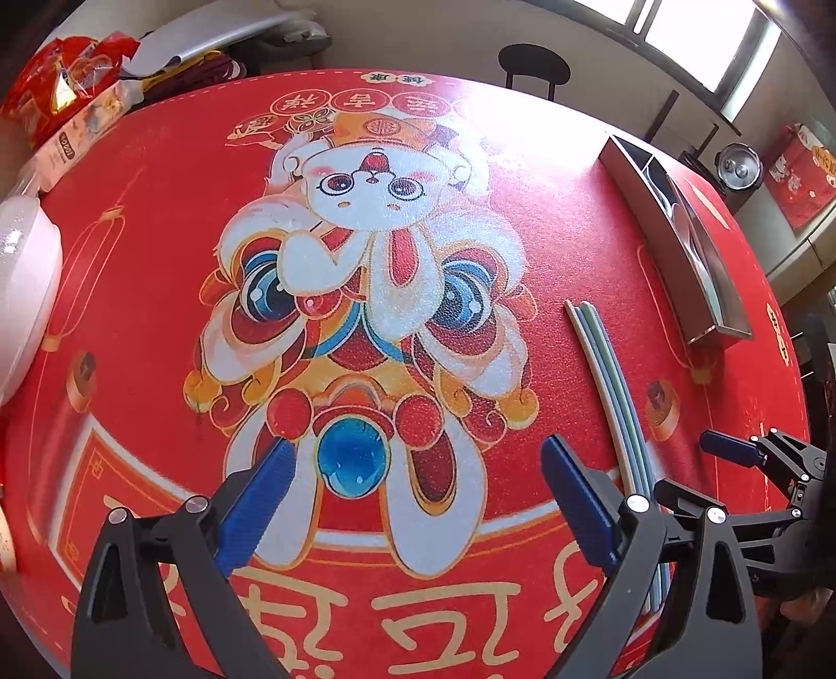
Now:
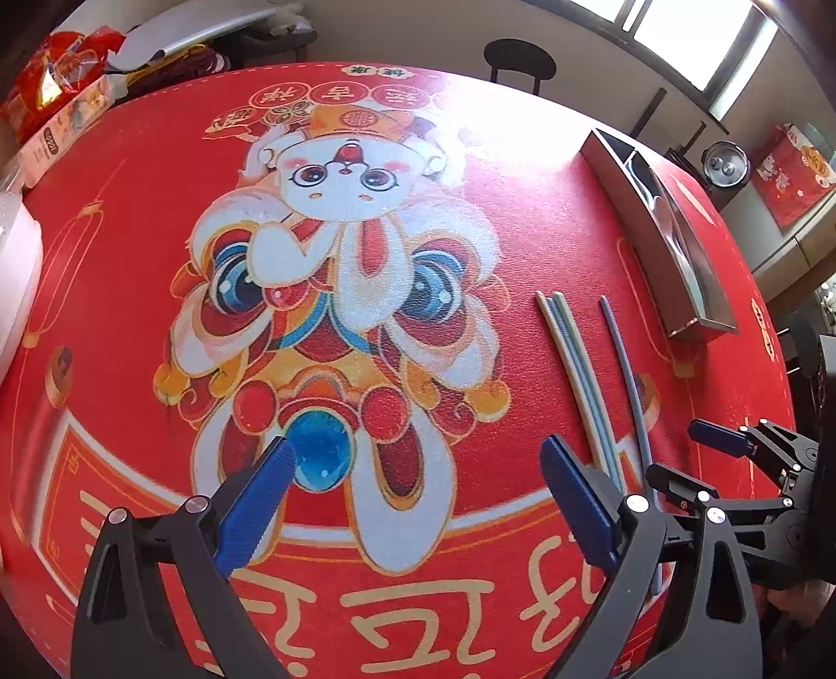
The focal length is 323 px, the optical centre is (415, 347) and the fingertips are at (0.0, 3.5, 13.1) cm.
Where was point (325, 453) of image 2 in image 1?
[360, 459]
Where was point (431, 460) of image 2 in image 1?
[463, 466]
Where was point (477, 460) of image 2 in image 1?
[508, 467]
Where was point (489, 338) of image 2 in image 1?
[518, 347]
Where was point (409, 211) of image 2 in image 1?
[437, 221]
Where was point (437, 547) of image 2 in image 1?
[467, 550]
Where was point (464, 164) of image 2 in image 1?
[488, 173]
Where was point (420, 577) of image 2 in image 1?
[450, 580]
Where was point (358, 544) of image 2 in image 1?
[392, 549]
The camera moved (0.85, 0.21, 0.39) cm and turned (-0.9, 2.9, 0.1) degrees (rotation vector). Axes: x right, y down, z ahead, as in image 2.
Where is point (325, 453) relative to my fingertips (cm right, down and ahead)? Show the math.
In image 1: (360, 459)
Lens distortion: too large to triangulate
Depth ~ 14.0 cm
Right of the camera ~ -4.2 cm
Down from the camera ~ 4.9 cm
Offset = (right, down, depth) - fingertips = (-4.2, 4.9, 14.0) - (0.0, 3.5, 13.1) = (-4.2, 1.4, 0.9) cm
Between the fingers? maybe
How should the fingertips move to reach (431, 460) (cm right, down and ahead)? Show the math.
In image 1: (463, 466)
Lens distortion: too large to triangulate
Depth ~ 14.7 cm
Right of the camera ~ 0.8 cm
Down from the camera ~ 5.4 cm
Offset = (right, down, depth) - fingertips = (0.8, 5.4, 14.7) - (0.0, 3.5, 13.1) = (0.8, 1.9, 1.6) cm
Between the fingers? no
